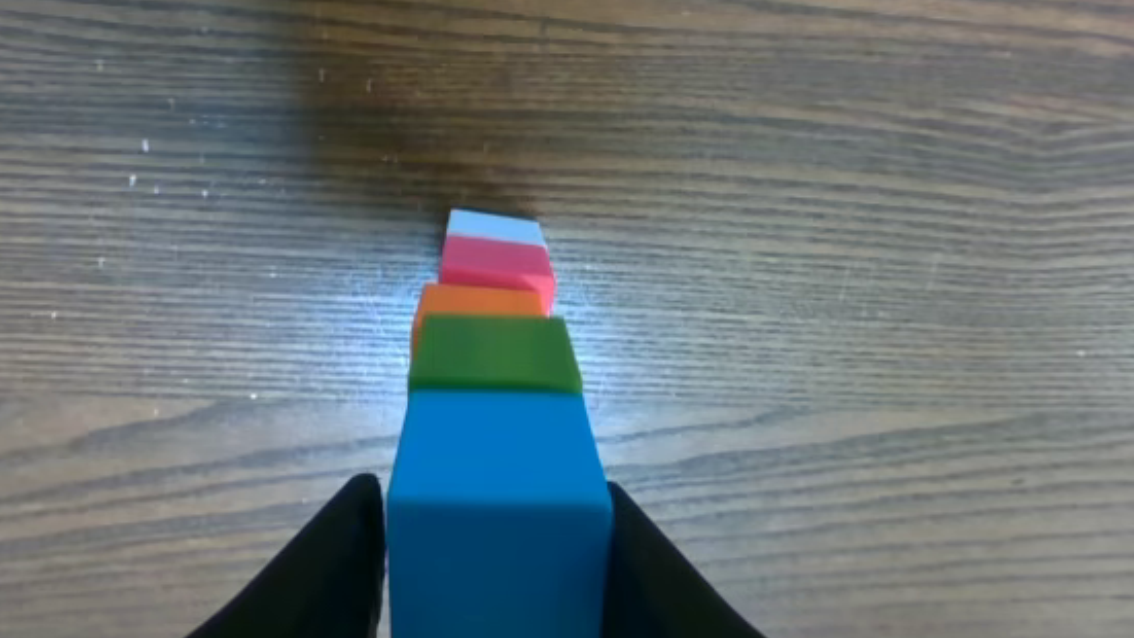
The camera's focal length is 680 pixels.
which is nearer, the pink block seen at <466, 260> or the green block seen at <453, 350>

green block

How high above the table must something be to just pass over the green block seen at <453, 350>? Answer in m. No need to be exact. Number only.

0.10

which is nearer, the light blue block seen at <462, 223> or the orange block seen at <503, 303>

orange block

